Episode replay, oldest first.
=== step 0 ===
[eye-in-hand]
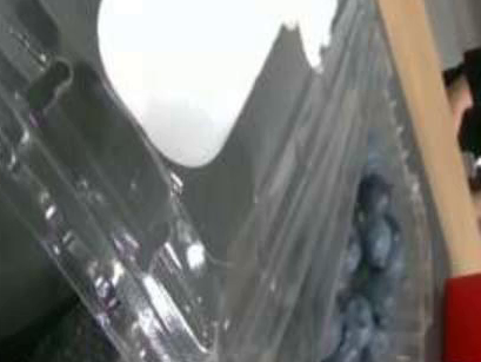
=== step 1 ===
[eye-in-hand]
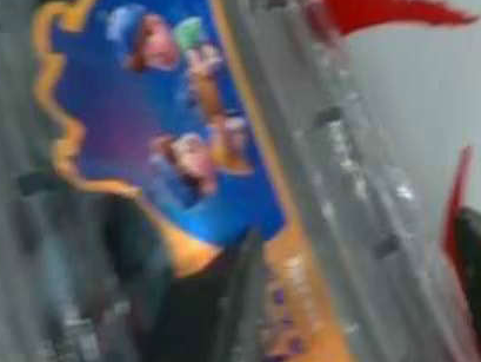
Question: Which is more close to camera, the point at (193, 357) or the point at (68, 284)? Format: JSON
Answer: {"answer": "point at (193, 357)"}

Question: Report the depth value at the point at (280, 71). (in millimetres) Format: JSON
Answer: {"answer_mm": 273}

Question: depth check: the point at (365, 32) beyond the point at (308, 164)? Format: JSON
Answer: {"answer": true}

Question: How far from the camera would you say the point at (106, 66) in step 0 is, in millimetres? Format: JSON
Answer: {"answer_mm": 139}

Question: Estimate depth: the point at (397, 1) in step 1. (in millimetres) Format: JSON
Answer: {"answer_mm": 305}

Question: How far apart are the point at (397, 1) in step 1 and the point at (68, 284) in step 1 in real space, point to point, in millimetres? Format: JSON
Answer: {"answer_mm": 225}

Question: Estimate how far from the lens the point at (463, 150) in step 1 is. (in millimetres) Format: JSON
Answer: {"answer_mm": 271}

